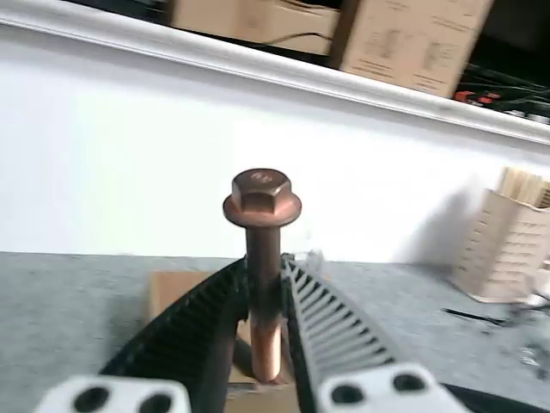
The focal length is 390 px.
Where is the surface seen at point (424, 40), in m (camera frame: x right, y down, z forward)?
(0.197, -0.219, 0.514)

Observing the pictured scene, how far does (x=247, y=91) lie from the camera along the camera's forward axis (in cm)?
45.2

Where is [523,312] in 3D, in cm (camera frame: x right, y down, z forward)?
(36.3, 15.5, 56.8)

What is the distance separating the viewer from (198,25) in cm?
39.6

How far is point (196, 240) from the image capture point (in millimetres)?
511

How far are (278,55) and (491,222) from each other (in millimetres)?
387

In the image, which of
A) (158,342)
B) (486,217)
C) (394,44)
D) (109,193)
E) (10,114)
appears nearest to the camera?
(158,342)

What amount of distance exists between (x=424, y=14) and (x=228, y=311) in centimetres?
52.2

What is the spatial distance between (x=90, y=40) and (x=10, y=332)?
26.7 centimetres

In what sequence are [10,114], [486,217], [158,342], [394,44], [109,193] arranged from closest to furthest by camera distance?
[158,342] → [10,114] → [109,193] → [394,44] → [486,217]

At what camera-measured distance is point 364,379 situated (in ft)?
0.231

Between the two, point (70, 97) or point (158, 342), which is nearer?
point (158, 342)

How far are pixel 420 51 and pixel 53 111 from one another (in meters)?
0.450

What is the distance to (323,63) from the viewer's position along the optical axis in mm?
489

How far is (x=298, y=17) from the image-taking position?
42.3 cm

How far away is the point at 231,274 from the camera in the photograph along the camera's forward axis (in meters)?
0.117

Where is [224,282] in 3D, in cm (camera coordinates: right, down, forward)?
(-1.5, 2.2, 11.3)

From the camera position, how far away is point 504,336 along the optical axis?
0.500 metres

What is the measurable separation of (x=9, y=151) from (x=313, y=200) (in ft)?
1.182

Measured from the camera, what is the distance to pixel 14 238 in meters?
0.436

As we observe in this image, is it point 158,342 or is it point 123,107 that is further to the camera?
point 123,107

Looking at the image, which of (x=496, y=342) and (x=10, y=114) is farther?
(x=496, y=342)

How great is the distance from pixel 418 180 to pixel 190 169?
1.115 feet
